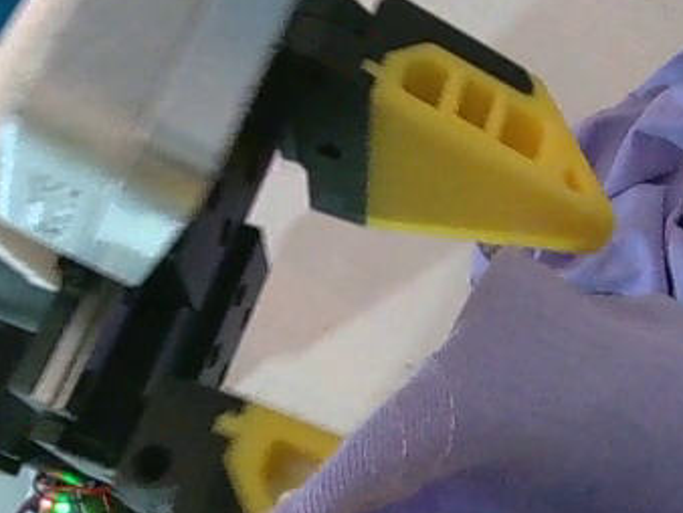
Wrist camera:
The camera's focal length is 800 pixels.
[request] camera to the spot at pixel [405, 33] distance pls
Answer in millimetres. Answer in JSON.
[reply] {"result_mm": 172}
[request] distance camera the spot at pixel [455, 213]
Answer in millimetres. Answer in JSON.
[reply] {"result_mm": 190}
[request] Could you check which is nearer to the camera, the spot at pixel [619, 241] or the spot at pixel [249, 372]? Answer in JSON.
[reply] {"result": "spot at pixel [619, 241]"}
